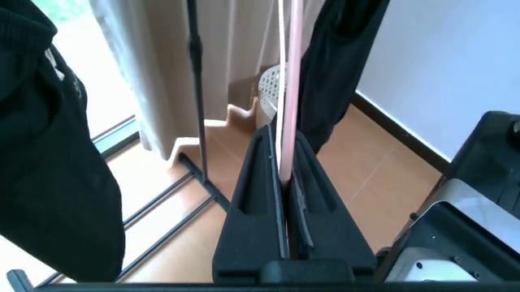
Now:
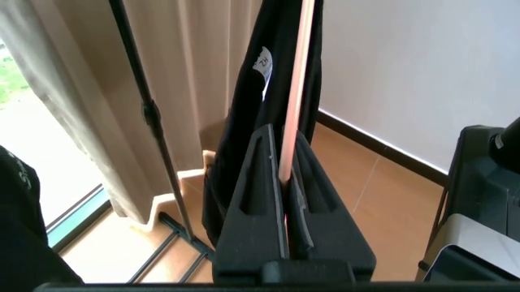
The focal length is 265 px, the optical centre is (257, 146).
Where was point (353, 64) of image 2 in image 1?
[394, 43]
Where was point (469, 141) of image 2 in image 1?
[489, 123]
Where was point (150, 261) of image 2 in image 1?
[166, 193]
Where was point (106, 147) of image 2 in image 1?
[146, 78]
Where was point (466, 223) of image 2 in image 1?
[463, 186]
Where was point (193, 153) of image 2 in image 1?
[219, 104]
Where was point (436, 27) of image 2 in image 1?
[494, 16]
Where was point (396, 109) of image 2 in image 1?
[428, 97]
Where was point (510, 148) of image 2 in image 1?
out of view
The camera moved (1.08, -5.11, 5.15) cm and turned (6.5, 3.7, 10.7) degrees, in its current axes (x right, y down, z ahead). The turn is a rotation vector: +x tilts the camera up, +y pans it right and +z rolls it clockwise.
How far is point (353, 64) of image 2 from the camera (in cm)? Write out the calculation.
Match in image 1: (394, 43)
Lens distortion: small
Corrected for the turn = (394, 43) rotated by (-6.5, -3.7, -10.7) degrees = (351, 58)
Disparity in y = 58 - 64 = -6 px, too small to triangulate
Depth ≈ 142.8 cm
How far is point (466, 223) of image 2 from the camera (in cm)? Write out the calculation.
Match in image 1: (463, 186)
Lens distortion: small
Corrected for the turn = (463, 186) rotated by (-6.5, -3.7, -10.7) degrees = (446, 178)
Disparity in y = 178 - 223 = -45 px
Pixels from centre = 178 - 146 = 32 px
Depth = (focal length × move down - pixels from centre × move ahead) / disparity = (265 × (-5.11) - 32 × 5.15) / (-45) = (-1354.15 - 164.8) / (-45) = -1518.95 / (-45) = 33.8 cm
